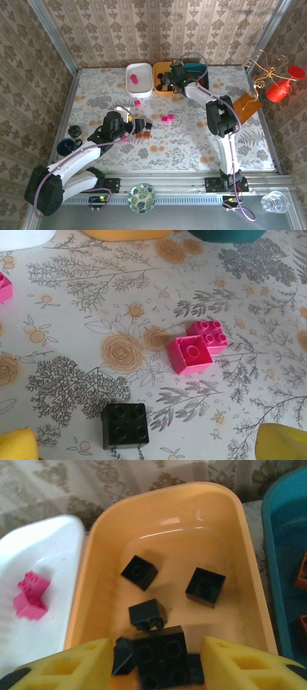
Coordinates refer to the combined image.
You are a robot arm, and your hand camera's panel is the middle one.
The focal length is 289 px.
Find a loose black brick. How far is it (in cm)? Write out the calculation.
Position in the image: (125, 424)
Edges: (102, 426), (147, 422)
Size in pixels = √((147 − 102)² + (426 − 422)²) = 45 px
True size ≈ 3.5 cm
Depth = focal length × true size ÷ size in pixels = 289 × 3.5 ÷ 45 = 22.5 cm
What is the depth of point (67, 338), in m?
0.262
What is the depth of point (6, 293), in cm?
25.3
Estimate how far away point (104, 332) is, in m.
0.279
